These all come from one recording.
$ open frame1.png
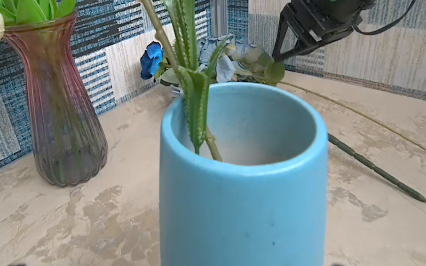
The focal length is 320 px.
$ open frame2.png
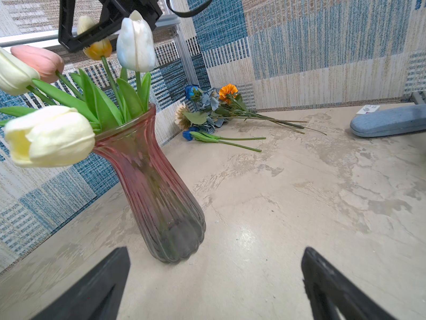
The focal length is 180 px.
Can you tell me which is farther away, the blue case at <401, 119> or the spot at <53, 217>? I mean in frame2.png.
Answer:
spot at <53, 217>
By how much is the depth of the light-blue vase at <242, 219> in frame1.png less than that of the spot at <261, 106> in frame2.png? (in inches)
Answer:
24.3
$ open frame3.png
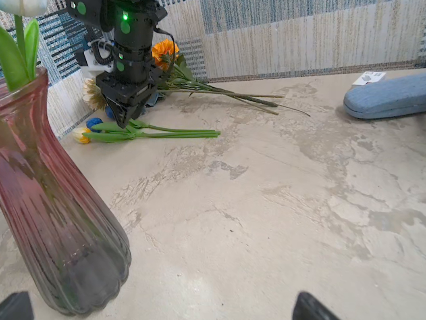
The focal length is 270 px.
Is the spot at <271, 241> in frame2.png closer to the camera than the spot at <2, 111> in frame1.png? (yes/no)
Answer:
yes
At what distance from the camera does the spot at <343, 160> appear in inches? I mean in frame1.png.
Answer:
18.7
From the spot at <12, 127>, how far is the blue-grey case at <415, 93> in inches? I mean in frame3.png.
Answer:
19.3
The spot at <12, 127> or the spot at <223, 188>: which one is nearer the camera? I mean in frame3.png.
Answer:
spot at <12, 127>
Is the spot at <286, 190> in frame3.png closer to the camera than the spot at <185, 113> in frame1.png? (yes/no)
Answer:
no
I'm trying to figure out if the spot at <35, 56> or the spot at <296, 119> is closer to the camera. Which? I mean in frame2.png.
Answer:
spot at <35, 56>
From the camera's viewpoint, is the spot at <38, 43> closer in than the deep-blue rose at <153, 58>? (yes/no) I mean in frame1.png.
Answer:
yes
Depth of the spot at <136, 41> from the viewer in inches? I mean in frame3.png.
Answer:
14.5
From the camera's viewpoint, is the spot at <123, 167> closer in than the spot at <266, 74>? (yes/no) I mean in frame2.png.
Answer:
yes
